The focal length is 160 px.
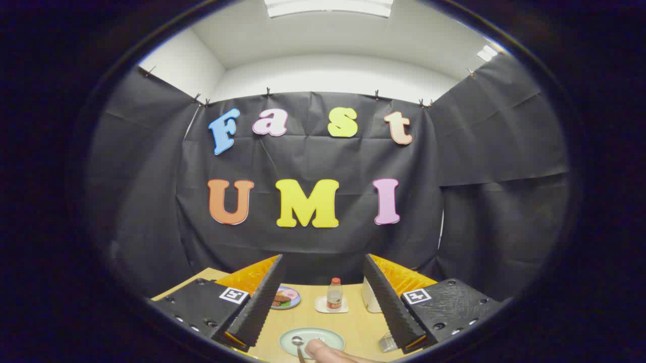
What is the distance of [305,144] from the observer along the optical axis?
0.953 meters

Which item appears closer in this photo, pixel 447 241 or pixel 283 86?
pixel 447 241

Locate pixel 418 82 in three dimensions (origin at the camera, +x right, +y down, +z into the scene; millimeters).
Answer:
(971, -1251, 1177)

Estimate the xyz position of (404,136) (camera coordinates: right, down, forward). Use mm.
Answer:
(548, -393, 1024)

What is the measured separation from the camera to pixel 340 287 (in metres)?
0.473

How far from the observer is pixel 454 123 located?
2.576 feet

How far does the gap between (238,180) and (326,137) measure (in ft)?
2.022

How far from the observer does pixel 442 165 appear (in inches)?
36.60

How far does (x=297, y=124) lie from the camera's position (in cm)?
97.6

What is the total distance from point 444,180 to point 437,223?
0.332m

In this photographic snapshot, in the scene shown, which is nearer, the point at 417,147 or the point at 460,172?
the point at 460,172

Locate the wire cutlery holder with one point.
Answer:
[387,343]

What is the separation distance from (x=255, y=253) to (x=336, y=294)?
22.69 inches

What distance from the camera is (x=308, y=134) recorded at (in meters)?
0.969

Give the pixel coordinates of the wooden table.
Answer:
(358, 325)

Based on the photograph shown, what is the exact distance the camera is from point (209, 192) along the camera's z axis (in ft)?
2.759

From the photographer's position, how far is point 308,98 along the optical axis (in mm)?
1027

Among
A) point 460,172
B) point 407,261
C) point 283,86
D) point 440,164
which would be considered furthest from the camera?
point 283,86

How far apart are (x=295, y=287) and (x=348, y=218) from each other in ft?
1.778

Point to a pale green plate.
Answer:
(327, 336)

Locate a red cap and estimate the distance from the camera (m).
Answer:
(336, 281), 0.468 m
